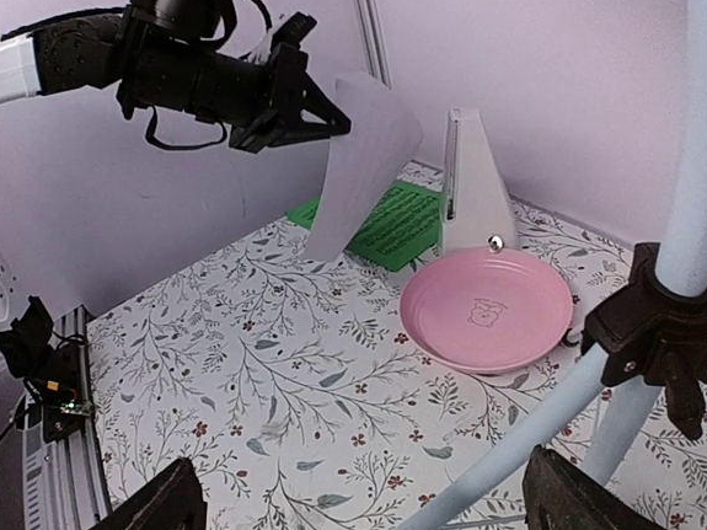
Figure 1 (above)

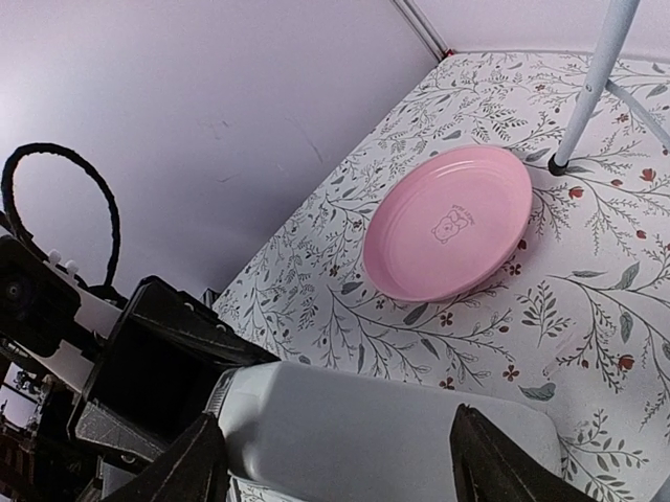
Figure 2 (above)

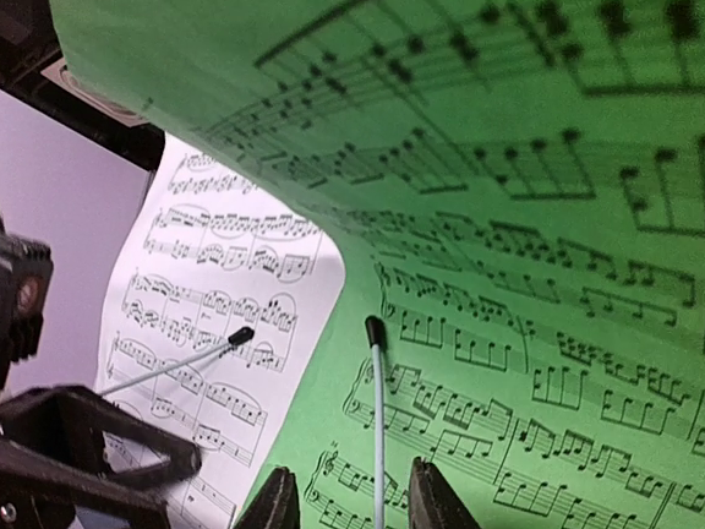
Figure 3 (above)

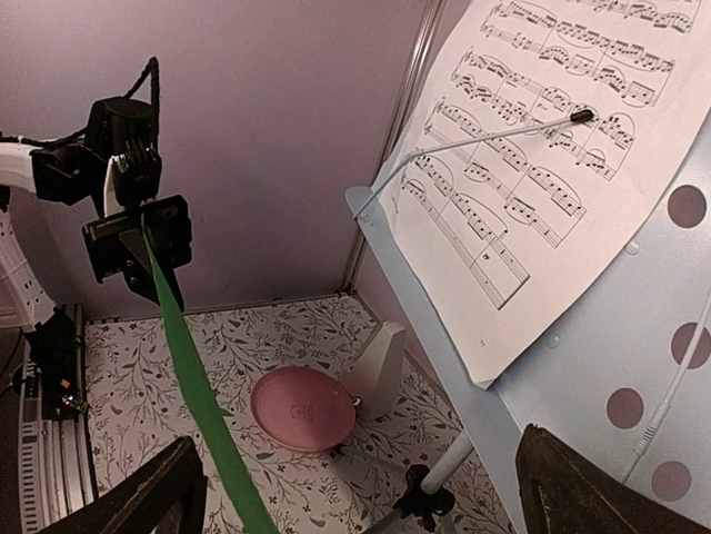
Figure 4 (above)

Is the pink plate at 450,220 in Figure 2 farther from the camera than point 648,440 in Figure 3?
Yep
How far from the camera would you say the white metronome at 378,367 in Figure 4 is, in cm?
66.2
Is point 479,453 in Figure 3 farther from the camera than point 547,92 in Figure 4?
Nope
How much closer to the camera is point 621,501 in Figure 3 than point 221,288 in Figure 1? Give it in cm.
53.2
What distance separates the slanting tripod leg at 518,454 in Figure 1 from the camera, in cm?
13.2
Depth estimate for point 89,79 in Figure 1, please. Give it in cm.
25.3
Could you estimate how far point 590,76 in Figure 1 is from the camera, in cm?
46.2
